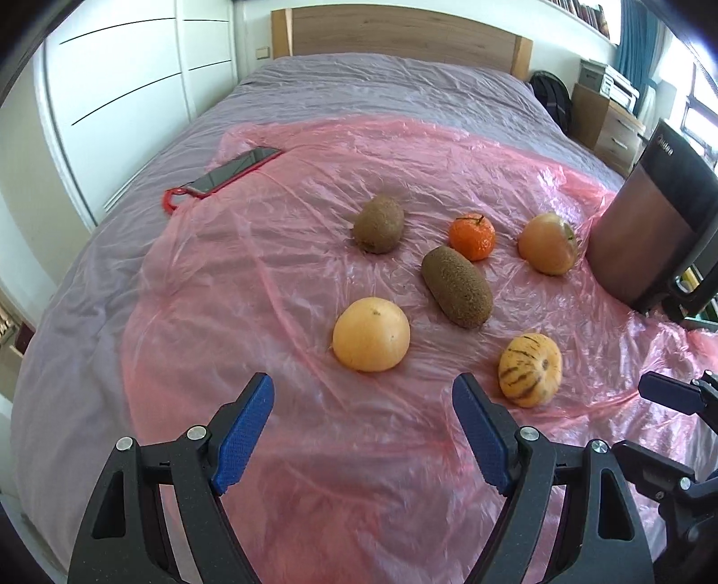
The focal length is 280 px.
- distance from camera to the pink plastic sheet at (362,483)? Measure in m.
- Somewhere near 0.13 meters.
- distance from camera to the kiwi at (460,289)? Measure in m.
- Somewhere near 0.20 meters.
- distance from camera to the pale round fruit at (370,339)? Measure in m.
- Somewhere near 0.17 meters.
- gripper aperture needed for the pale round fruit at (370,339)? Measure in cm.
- Something like 5 centimeters.
